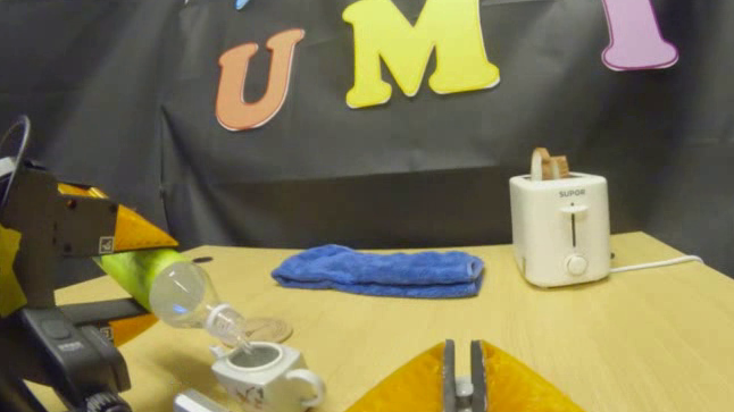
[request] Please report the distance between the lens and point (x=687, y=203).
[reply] around 49.6 centimeters
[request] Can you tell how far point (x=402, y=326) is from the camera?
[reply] around 41.4 centimeters
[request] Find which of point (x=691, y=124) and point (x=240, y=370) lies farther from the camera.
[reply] point (x=691, y=124)
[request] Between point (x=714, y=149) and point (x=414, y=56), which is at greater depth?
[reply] point (x=414, y=56)
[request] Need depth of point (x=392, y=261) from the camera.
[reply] around 60.1 centimeters
